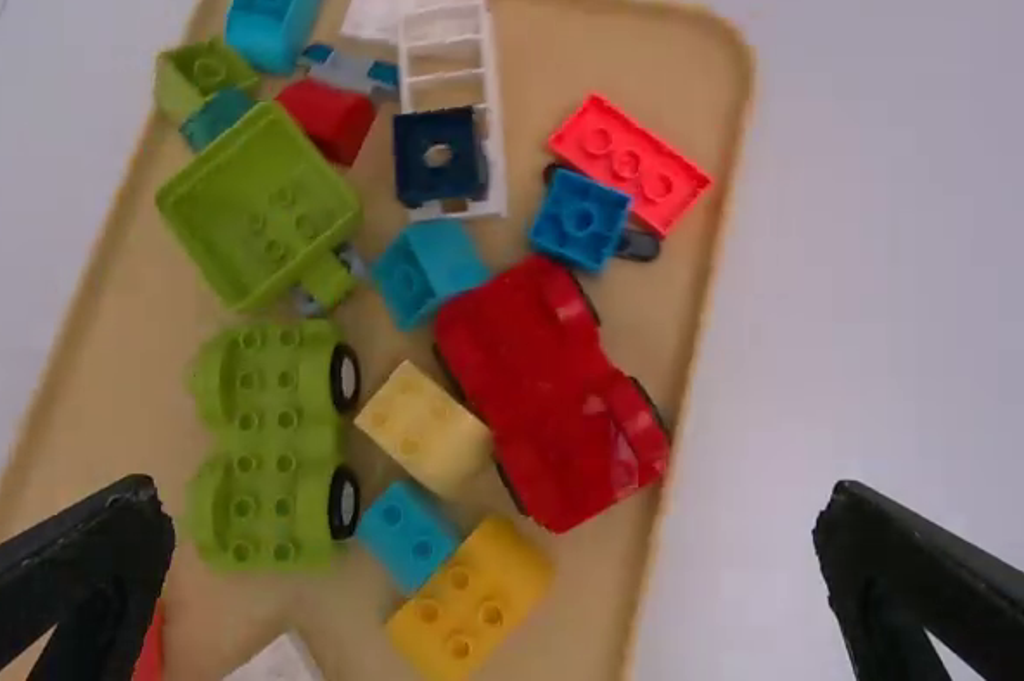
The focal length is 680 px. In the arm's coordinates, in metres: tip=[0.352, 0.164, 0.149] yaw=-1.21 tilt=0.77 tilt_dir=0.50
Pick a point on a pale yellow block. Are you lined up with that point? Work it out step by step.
Pale yellow block: at (424, 429)
Going straight down, the gripper lands at: (548, 495)
Gap right in the image ≈ -0.046 m
Gap up in the image ≈ 0.024 m
Image right, in the arm's axes = (cos(yaw), sin(yaw)) = (cos(-1.21), sin(-1.21)) = (0.353, -0.936)
Image up, in the arm's axes = (-sin(yaw), cos(yaw)) = (0.936, 0.353)
Move = gap right × image right + gap up × image up = -0.046 × (0.353, -0.936) + 0.024 × (0.936, 0.353) = (0.006, 0.052) m
Goal = tip + move = (0.352, 0.164) + (0.006, 0.052) = (0.358, 0.216) m
Length of the move = √(0.006² + 0.052²) = 0.052 m
Lined up (within 0.02 m)? 0.052 ≥ 0.02, so no
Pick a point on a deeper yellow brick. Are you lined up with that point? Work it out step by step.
Deeper yellow brick: at (471, 604)
Going straight down, the gripper lands at: (548, 495)
Gap right in the image ≈ -0.029 m
Gap up in the image ≈ -0.037 m
Image right, in the arm's axes = (cos(yaw), sin(yaw)) = (cos(-1.21), sin(-1.21)) = (0.353, -0.936)
Image up, in the arm's axes = (-sin(yaw), cos(yaw)) = (0.936, 0.353)
Move = gap right × image right + gap up × image up = -0.029 × (0.353, -0.936) + (-0.037) × (0.936, 0.353) = (-0.045, 0.014) m
Goal = tip + move = (0.352, 0.164) + (-0.045, 0.014) = (0.307, 0.178) m
Length of the move = √((-0.045)² + 0.014²) = 0.047 m
Lined up (within 0.02 m)? 0.047 ≥ 0.02, so no
